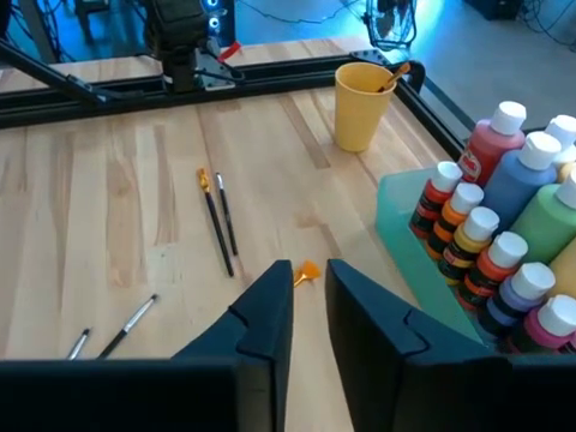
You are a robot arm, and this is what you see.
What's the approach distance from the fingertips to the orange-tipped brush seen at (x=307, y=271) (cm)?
29.1 cm
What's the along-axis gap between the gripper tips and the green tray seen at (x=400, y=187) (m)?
0.341 m
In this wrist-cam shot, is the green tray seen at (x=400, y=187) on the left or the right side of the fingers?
right
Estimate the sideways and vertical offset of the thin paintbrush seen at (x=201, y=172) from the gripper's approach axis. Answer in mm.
left 118 mm / down 80 mm
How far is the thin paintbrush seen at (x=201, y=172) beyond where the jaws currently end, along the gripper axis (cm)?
42.3 cm
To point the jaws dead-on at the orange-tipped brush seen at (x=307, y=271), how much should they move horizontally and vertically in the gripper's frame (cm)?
right 2.0 cm / down 16.0 cm
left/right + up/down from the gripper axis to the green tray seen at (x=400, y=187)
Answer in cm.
right 13.0 cm / down 7.7 cm
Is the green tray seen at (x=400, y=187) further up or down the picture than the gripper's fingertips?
up
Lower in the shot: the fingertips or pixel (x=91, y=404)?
pixel (x=91, y=404)
